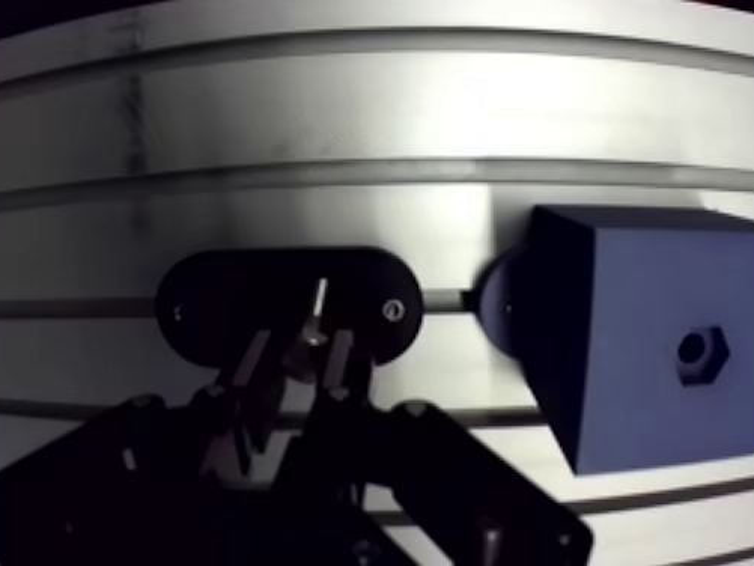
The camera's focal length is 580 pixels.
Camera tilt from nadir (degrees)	13°
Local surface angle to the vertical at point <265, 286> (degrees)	81°
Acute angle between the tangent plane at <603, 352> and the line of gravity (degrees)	89°
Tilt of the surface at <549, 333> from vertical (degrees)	4°
